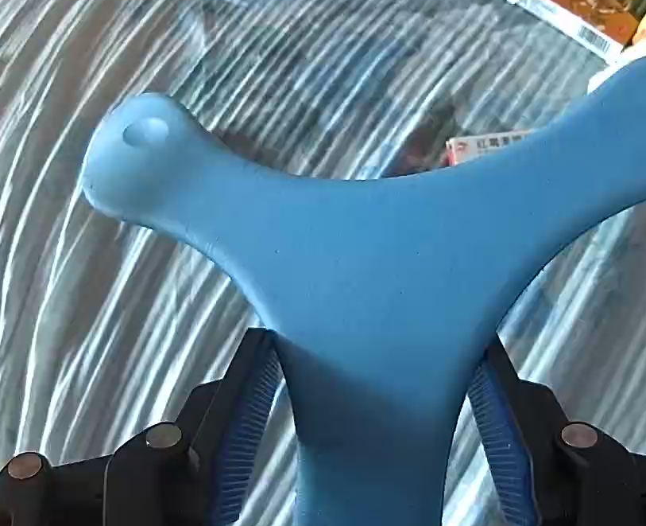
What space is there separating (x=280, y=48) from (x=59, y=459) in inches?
11.46

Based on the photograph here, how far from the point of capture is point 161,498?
0.07 metres

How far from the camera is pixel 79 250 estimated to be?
0.28 m

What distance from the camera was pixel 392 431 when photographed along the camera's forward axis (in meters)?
0.11

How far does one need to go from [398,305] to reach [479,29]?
241 millimetres

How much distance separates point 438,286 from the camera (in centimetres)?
11.4

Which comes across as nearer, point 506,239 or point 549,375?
point 506,239

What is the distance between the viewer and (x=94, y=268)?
27.0cm

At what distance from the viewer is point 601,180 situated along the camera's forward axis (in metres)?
0.11

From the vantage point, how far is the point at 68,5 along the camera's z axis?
1.159 ft

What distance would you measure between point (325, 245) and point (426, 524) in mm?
72

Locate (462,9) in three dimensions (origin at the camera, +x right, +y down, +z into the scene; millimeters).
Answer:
(91, -167, 283)

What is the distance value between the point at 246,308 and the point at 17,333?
0.522ft

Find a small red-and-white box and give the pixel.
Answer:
(481,148)

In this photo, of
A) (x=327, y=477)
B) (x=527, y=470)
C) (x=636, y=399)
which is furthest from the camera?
(x=636, y=399)

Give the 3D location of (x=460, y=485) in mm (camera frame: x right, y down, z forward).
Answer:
(62, 108, 208)

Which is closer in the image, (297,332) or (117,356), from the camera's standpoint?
(297,332)

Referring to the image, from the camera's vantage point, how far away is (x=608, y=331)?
0.706 ft
